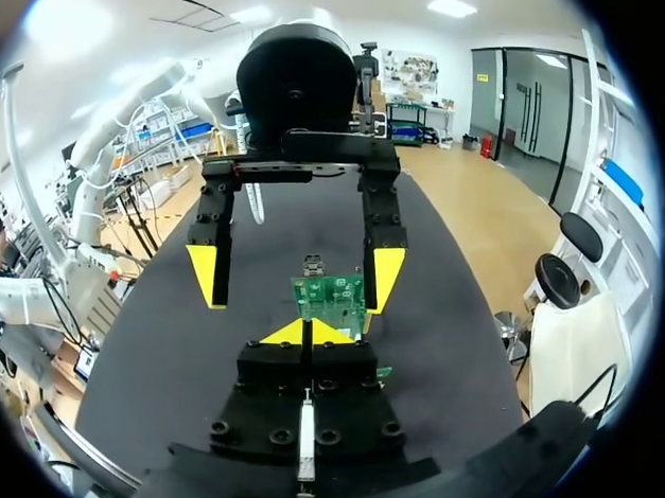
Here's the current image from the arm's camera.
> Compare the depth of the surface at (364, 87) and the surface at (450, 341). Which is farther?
The surface at (364, 87).
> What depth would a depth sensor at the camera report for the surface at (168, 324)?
28.0 centimeters.
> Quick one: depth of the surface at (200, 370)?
23.1 centimeters.
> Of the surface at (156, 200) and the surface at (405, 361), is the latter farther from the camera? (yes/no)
No.
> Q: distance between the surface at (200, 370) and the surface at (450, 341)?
33.9 centimeters.
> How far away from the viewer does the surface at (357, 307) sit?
19.7 centimeters.
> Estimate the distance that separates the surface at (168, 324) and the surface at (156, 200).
294.5 centimeters.
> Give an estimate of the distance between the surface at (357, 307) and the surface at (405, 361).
12.4 centimeters.
